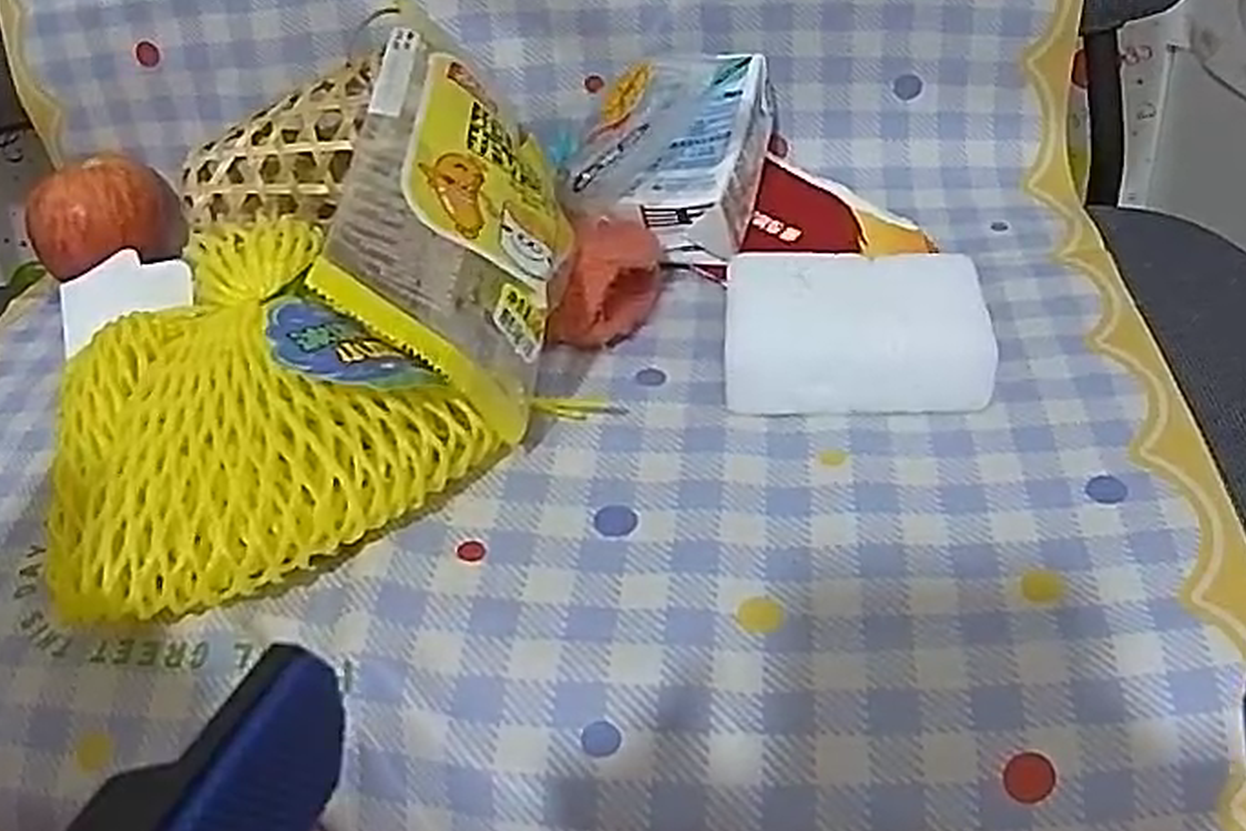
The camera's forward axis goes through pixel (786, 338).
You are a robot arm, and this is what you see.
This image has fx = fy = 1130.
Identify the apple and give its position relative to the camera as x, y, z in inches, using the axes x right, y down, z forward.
(-14.1, -2.8, 19.7)

